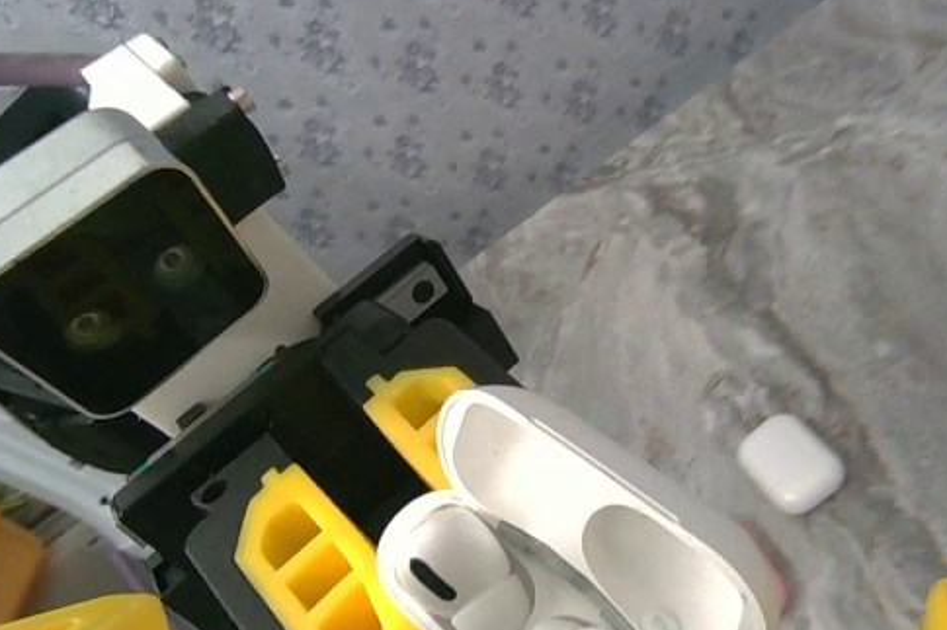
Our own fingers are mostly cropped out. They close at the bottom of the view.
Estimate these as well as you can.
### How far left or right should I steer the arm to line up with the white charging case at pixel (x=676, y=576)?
Right 0.7 in.

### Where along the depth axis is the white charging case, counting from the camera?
4.1 in.

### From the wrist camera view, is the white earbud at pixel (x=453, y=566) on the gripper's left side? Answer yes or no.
Yes.

